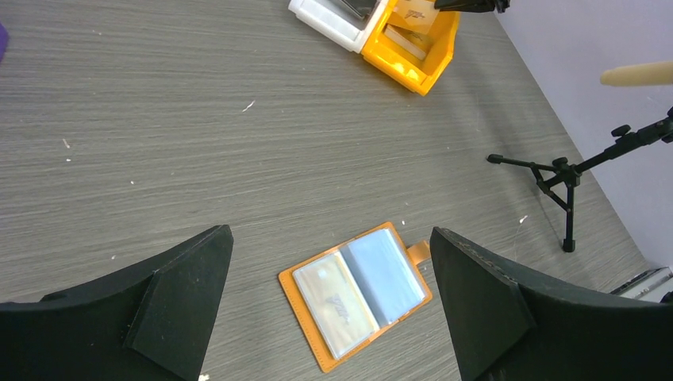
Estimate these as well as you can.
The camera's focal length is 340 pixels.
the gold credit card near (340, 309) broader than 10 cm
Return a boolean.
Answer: False
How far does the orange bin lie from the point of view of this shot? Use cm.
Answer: 51.4
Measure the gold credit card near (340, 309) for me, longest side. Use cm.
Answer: 9.3
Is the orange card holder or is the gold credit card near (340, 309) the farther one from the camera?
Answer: orange card holder
